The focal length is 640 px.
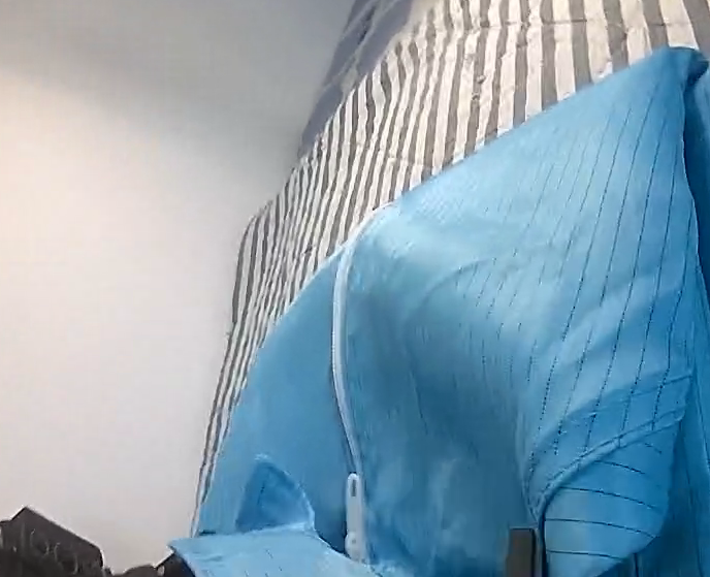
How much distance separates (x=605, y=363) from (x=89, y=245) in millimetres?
617

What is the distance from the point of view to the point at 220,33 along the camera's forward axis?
83.0 cm

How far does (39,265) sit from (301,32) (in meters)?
0.53

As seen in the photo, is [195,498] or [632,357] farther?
[195,498]

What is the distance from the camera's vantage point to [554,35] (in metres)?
0.28

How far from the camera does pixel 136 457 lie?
0.58 meters

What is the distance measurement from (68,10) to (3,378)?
0.46 meters

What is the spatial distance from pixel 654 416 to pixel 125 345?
0.59 meters

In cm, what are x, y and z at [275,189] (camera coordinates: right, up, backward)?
(-10.3, 12.3, -78.8)

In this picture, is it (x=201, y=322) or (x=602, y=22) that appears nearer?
(x=602, y=22)

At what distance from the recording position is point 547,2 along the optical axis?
301 mm

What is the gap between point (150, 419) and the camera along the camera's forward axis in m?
0.60

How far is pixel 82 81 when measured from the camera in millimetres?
691

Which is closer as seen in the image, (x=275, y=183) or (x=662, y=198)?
(x=662, y=198)

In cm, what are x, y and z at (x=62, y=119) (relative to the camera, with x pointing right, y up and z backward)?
(-34.4, 19.9, -66.3)

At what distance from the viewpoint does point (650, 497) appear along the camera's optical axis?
0.332ft

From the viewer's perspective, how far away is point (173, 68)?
77.1 centimetres
